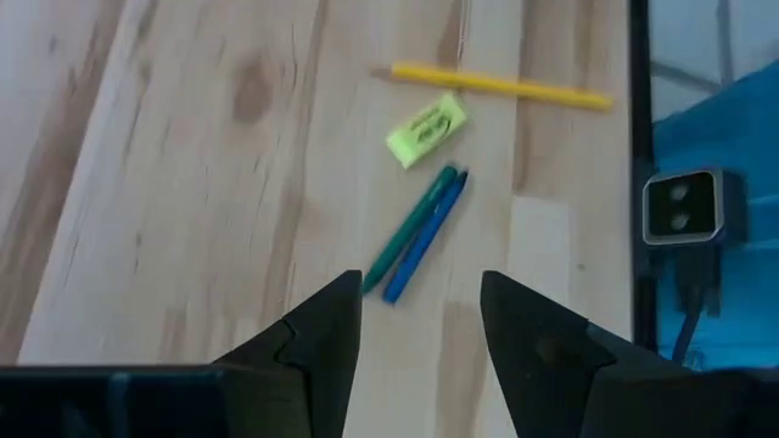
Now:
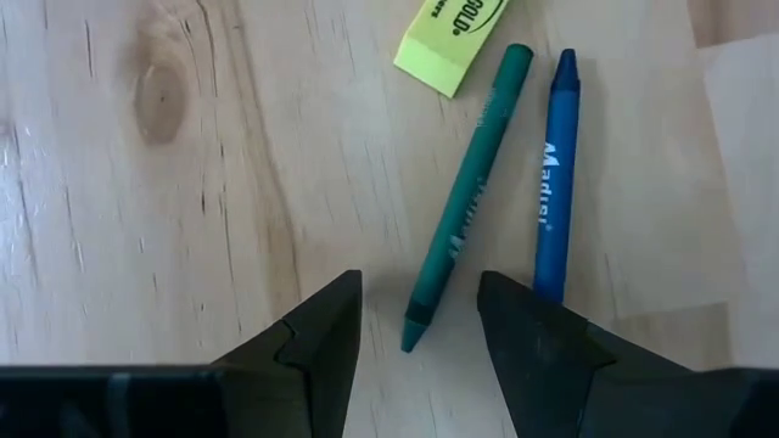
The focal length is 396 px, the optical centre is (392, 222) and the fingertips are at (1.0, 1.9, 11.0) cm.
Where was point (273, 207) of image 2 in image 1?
[296, 185]
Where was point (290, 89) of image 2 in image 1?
[327, 128]
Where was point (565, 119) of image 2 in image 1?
[451, 197]
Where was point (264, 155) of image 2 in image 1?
[301, 156]
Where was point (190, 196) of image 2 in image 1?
[249, 158]
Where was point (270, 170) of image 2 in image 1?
[302, 165]
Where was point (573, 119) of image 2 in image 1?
[454, 198]
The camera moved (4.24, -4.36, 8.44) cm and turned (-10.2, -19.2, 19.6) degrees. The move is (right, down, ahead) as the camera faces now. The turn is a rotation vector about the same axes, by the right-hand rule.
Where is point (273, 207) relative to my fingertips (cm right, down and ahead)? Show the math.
Match in image 1: (296, 185)
Lens distortion: small
With the camera's turn undone = (296, 185) rotated by (10.2, 19.2, -19.6) degrees = (409, 127)
Shift in x = 409 - 273 = 136 px
Pixels from centre = 409 - 392 = 17 px
Depth = (focal length * move right - pixels from centre * move ahead) / shift = (396 * 4.24 - 17 * 8.44) / 136 = (1679.04 - 143.48) / 136 = 1535.56 / 136 = 11.3 cm
Right of the camera = (x - centre x) * depth / focal length = (273 - 392) * 11.3 / 396 = -3.4 cm
Down from the camera = (y - centre y) * depth / focal length = (207 - 222) * 11.3 / 396 = -0.4 cm
From the fingertips = (right, down, depth) - fingertips = (-3.4, -0.4, 11.3) - (1.0, 1.9, 11.0) = (-4.4, -2.3, 0.3) cm
Would the fingertips close on that exact spot? no
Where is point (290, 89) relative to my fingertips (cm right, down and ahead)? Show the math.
Match in image 1: (327, 128)
Lens distortion: small
With the camera's turn undone = (327, 128) rotated by (10.2, 19.2, -19.6) degrees = (417, 58)
Shift in x = 417 - 290 = 127 px
Pixels from centre = 417 - 392 = 25 px
Depth = (focal length * move right - pixels from centre * move ahead) / shift = (396 * 4.24 - 25 * 8.44) / 127 = (1679.04 - 211) / 127 = 1468.04 / 127 = 11.6 cm
Right of the camera = (x - centre x) * depth / focal length = (290 - 392) * 11.6 / 396 = -3.0 cm
Down from the camera = (y - centre y) * depth / focal length = (89 - 222) * 11.6 / 396 = -3.9 cm
From the fingertips = (right, down, depth) - fingertips = (-3.0, -3.9, 11.6) - (1.0, 1.9, 11.0) = (-4.0, -5.8, 0.6) cm
Would the fingertips close on that exact spot? no
